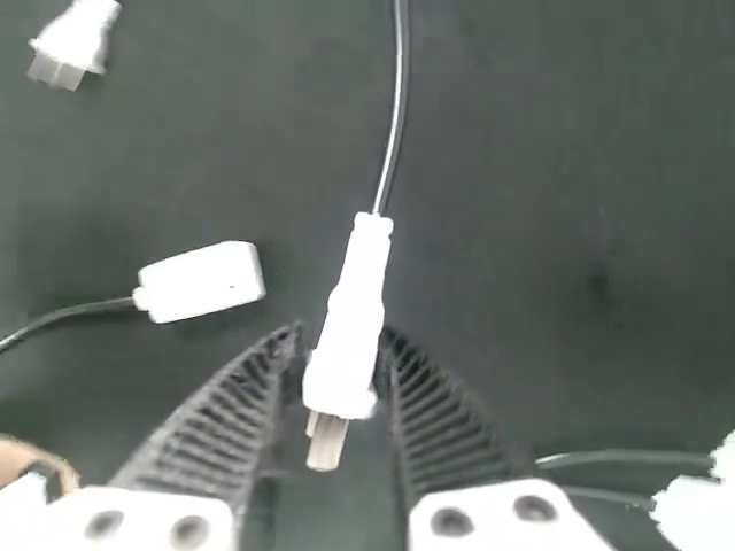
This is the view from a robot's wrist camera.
> Order the white outlet socket and the white two-prong plug by distance to the camera: which is closest?
1. the white outlet socket
2. the white two-prong plug
2. the white two-prong plug
> What distance is there between the white outlet socket at (200,281) and the white two-prong plug at (343,327)?
1. 0.143 m
2. 0.227 m
1. 0.143 m
> how long is the white outlet socket actually, not in the image
1. 0.031 m
2. 0.061 m
2. 0.061 m
> Grasp planning: width of the white outlet socket?
1. 0.016 m
2. 0.030 m
2. 0.030 m
